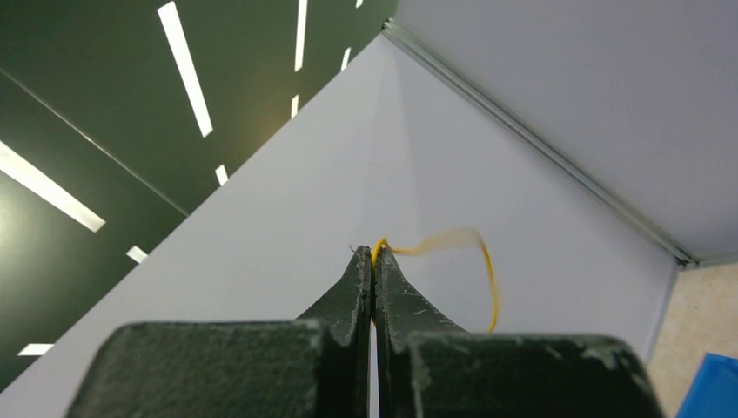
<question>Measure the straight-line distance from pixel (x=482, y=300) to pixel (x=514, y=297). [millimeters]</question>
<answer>approx 78 millimeters</answer>
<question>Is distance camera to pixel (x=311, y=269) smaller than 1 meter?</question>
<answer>Yes</answer>
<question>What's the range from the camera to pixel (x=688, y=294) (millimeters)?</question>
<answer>The camera is 828 millimeters from pixel (x=688, y=294).</answer>
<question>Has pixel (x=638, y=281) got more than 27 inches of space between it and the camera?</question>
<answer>Yes</answer>
